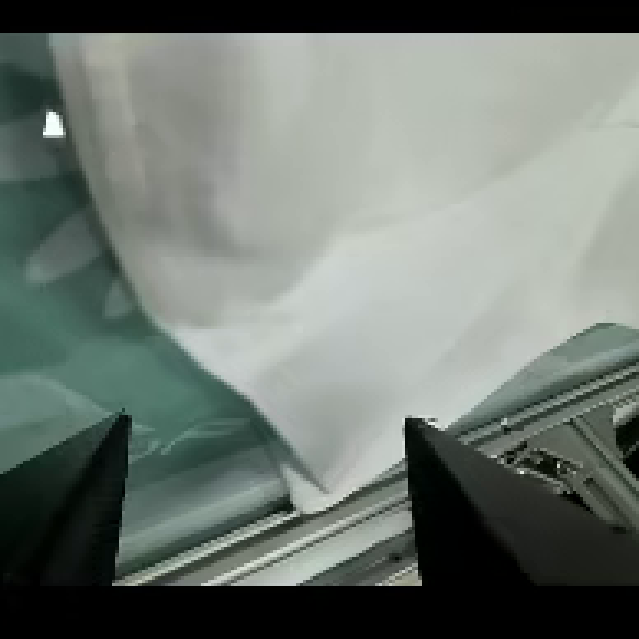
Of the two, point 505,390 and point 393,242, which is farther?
point 505,390

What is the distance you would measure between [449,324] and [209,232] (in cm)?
12.0

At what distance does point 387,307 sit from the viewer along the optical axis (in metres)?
0.224

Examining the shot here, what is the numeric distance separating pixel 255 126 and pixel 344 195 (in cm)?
3.8

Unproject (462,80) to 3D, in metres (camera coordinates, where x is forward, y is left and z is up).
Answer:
(0.169, -0.030, 0.051)

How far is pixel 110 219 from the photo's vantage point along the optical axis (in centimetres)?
13.9

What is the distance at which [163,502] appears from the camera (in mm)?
249

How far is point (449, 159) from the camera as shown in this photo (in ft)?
0.621

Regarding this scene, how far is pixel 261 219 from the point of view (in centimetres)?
16.4

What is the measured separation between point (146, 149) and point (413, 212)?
86mm

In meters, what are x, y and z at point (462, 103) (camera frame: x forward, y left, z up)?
(0.175, -0.031, 0.047)

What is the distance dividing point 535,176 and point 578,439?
0.214 metres

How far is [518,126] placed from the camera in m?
0.195

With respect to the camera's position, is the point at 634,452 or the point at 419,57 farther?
the point at 634,452

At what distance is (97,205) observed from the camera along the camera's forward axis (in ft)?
0.450

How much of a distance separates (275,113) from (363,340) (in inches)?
4.02

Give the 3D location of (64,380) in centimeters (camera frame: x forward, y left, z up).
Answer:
(17.1, 5.6, -1.3)

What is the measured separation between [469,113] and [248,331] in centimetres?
7.3

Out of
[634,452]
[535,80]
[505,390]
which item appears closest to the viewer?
[535,80]

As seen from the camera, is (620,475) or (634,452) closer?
(620,475)

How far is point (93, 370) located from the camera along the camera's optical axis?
175 millimetres

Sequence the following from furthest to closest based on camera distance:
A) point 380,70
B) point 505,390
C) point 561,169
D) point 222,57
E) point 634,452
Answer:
1. point 634,452
2. point 505,390
3. point 561,169
4. point 380,70
5. point 222,57

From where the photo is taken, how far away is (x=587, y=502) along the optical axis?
0.387m
